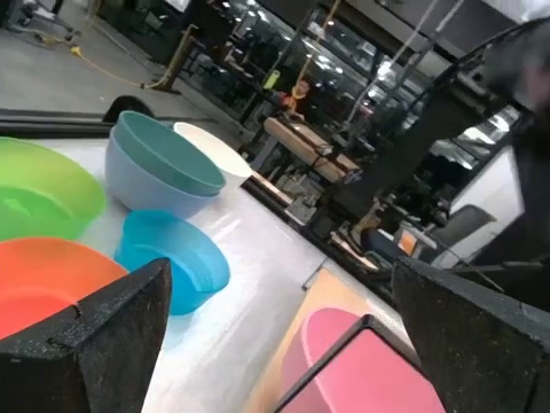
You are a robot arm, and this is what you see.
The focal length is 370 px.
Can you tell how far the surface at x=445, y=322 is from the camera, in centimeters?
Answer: It's about 8.5 cm away.
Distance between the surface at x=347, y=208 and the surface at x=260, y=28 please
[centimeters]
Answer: I get 326.0 cm.
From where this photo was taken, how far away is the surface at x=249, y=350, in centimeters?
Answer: Depth: 36.4 cm.
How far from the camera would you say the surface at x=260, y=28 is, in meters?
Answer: Roughly 3.502 m.
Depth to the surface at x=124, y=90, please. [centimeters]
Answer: That's 306.2 cm.
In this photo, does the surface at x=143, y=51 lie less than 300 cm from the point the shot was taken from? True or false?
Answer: false
